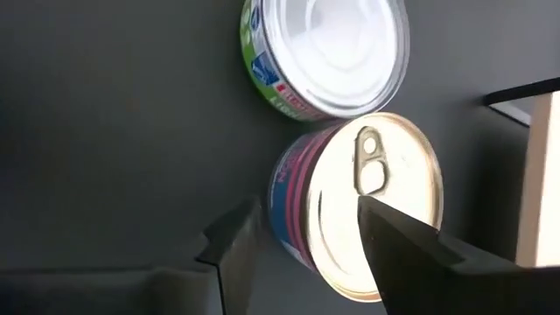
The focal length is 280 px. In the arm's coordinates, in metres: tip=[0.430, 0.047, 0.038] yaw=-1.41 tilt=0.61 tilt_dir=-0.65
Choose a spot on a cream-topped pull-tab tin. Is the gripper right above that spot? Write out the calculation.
Cream-topped pull-tab tin: pixel (342, 203)
Where the gripper would land: (310, 207)
Offset right in the image ≈ 0.014 m
Offset up in the image ≈ 0.001 m
Image right, in the arm's axes = (cos(yaw), sin(yaw)) = (cos(-1.41), sin(-1.41)) = (0.160, -0.987)
Image up, in the arm's axes = (-sin(yaw), cos(yaw)) = (0.987, 0.160)
Move = offset right * image right + offset up * image up = 0.014 * (0.160, -0.987) + 0.001 * (0.987, 0.160) = (0.003, -0.014) m
Goal = tip + move = (0.430, 0.047) + (0.003, -0.014) = (0.433, 0.033) m
Distance to move = sqrt(0.003^2 + (-0.014)^2) = 0.014 m
Lined up (within 0.02 m)? 0.014 < 0.02, so yes
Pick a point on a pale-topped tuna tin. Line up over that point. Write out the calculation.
Pale-topped tuna tin: pixel (328, 48)
Where the gripper would land: (310, 207)
Offset right in the image ≈ 0.013 m
Offset up in the image ≈ 0.067 m
Image right, in the arm's axes = (cos(yaw), sin(yaw)) = (cos(-1.41), sin(-1.41)) = (0.160, -0.987)
Image up, in the arm's axes = (-sin(yaw), cos(yaw)) = (0.987, 0.160)
Move = offset right * image right + offset up * image up = 0.013 * (0.160, -0.987) + 0.067 * (0.987, 0.160) = (0.068, -0.002) m
Goal = tip + move = (0.430, 0.047) + (0.068, -0.002) = (0.498, 0.045) m
Distance to move = sqrt(0.068^2 + (-0.002)^2) = 0.068 m
Lined up to begin with (within 0.02 m)? 0.068 >= 0.02, so no
